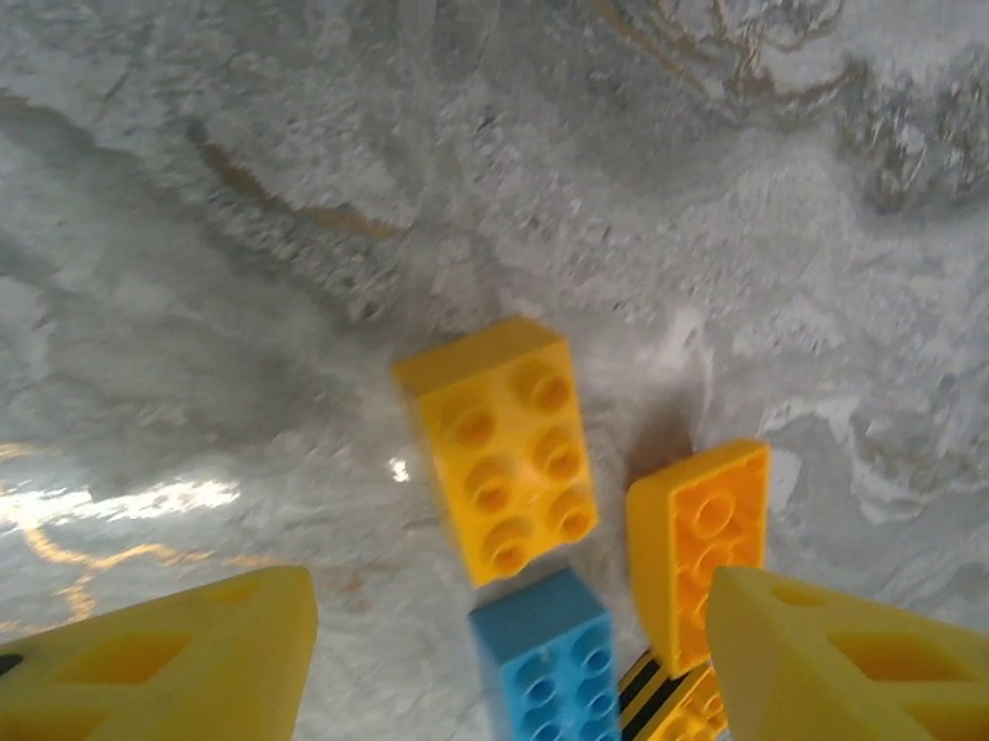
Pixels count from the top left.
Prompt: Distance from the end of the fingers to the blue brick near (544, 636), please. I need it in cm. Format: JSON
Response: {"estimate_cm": 6.2}

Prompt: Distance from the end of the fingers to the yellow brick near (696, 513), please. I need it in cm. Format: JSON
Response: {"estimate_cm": 7.1}

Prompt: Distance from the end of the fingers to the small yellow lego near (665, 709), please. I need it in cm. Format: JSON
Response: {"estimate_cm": 12.1}

